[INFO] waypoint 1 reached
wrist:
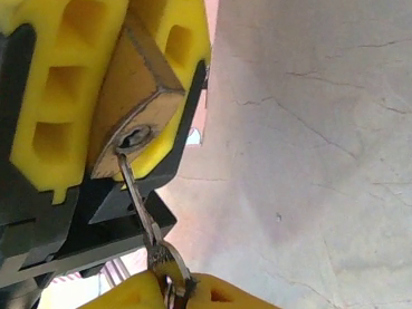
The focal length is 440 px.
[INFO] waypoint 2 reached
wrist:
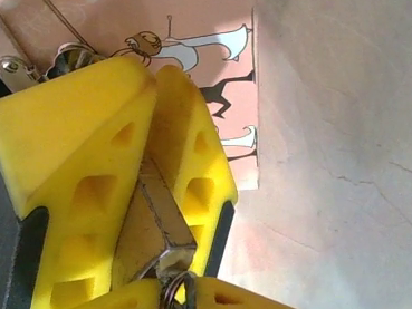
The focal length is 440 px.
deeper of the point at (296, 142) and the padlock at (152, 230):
point at (296, 142)
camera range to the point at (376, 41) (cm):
18
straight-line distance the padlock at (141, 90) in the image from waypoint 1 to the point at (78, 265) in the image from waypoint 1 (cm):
6
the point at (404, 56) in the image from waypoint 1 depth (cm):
15
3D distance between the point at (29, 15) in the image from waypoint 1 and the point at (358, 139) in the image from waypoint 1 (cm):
14
